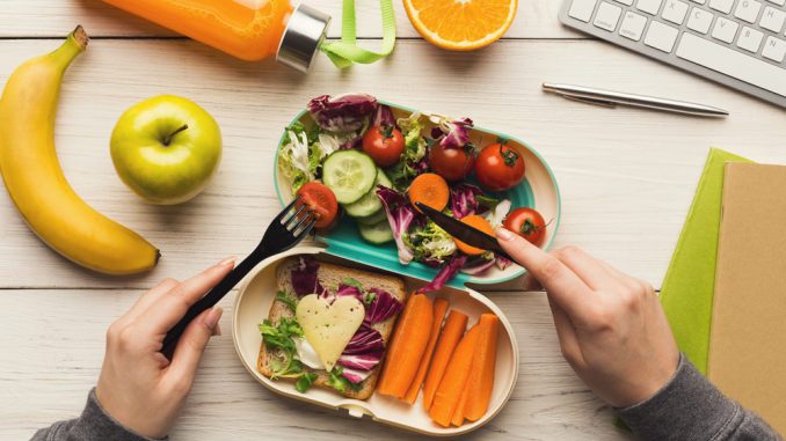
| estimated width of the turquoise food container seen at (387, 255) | 12.0 cm. |
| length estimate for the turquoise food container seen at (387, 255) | 19.2 cm. |
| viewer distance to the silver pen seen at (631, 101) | 78.8 cm. |
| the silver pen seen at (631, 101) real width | 0.8 cm. |
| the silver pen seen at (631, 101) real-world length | 13.3 cm. |
